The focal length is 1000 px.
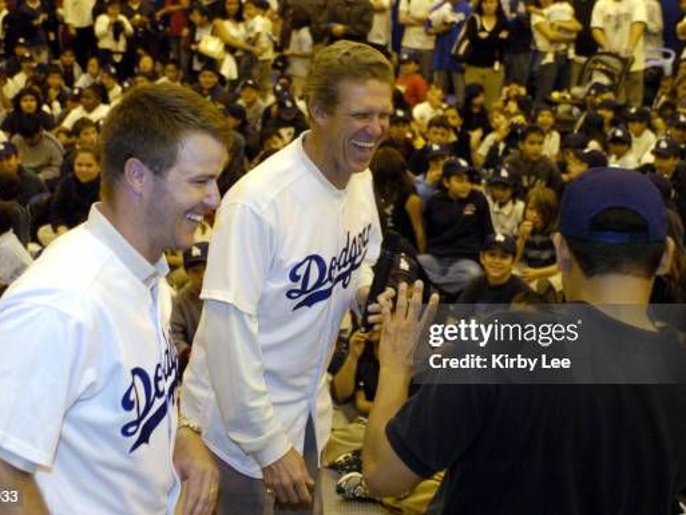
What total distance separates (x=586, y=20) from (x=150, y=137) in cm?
1383

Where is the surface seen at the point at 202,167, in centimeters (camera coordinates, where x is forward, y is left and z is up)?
(241, 34, 22)

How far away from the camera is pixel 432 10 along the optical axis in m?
15.4

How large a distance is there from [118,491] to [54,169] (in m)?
9.96

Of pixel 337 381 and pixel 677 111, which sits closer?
pixel 337 381

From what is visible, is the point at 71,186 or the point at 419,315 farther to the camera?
the point at 71,186

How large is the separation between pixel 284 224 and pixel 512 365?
3.88 feet

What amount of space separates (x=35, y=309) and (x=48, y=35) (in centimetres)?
1749

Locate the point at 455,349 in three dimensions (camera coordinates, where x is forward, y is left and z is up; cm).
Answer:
(234, -26, -22)

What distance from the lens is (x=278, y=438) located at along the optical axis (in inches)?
122

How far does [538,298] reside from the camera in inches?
215

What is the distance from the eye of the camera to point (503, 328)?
7.53 ft

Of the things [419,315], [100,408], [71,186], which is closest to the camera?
[100,408]

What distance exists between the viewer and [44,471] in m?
2.14

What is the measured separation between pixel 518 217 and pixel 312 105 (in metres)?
6.66

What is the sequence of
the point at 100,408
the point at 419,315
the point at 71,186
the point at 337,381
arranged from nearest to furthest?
the point at 100,408
the point at 419,315
the point at 337,381
the point at 71,186

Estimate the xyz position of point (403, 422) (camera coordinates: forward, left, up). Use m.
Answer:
(2.22, -0.13, -0.37)

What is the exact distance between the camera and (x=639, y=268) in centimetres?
219

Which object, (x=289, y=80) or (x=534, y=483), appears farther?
(x=289, y=80)

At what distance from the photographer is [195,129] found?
241cm

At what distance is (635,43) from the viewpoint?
1446 centimetres

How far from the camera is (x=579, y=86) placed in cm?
1478

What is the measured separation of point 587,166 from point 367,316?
7.30 meters
